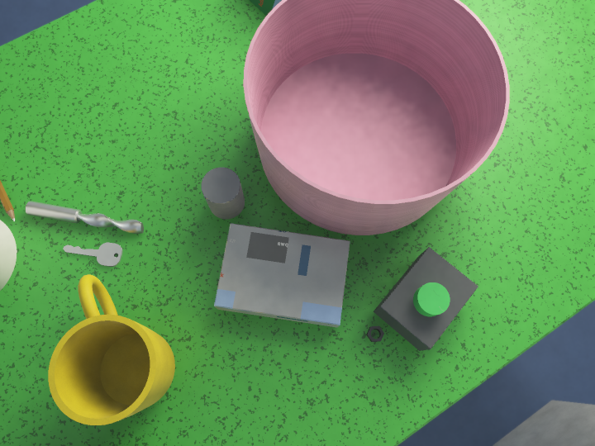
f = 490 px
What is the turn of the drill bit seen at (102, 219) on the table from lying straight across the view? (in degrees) 10°
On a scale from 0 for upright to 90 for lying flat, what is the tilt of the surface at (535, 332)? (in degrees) 90°
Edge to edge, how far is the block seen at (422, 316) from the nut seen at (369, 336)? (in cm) 0.7 centimetres
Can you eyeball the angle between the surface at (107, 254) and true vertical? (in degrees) 90°
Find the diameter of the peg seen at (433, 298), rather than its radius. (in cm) 2.6 centimetres
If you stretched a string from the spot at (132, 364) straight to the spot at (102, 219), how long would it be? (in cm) 13.2 centimetres
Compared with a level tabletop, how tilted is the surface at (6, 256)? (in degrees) 87°
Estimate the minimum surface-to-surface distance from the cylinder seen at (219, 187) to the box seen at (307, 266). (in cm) 1.1 centimetres
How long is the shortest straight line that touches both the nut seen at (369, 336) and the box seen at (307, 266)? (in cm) 2.6 centimetres
